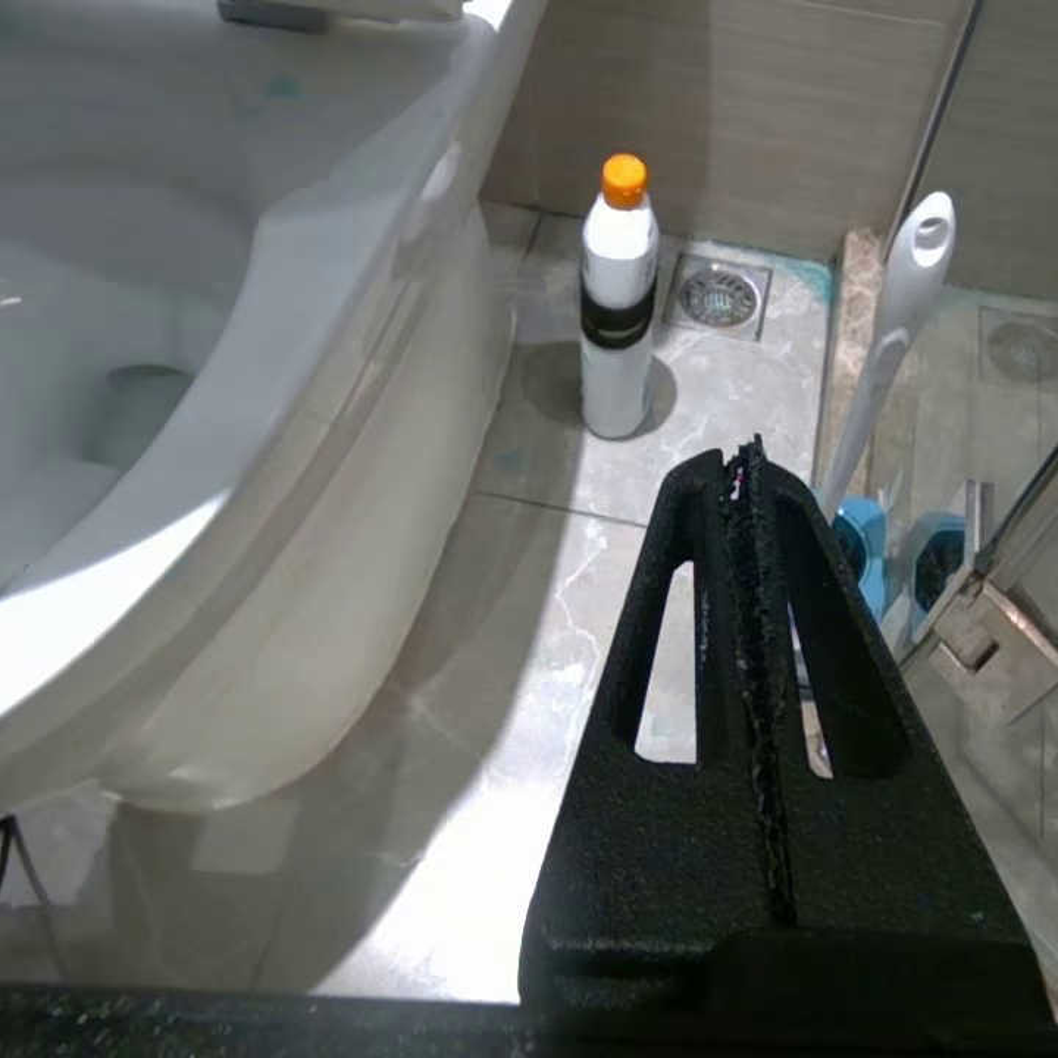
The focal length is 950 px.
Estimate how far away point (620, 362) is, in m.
0.785
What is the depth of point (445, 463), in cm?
78.6
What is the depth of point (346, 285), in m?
0.432
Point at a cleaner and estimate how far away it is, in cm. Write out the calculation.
Pixel: (617, 225)
Opposite edges: (581, 294), (654, 297)
Span in the image = sqrt((654 - 581)**2 + (297 - 294)**2) = 73 px
Physical span ~ 5.7 cm
Distance from the camera = focal length * physical span / span in the image = 950 * 5.7 / 73 = 74.2 cm
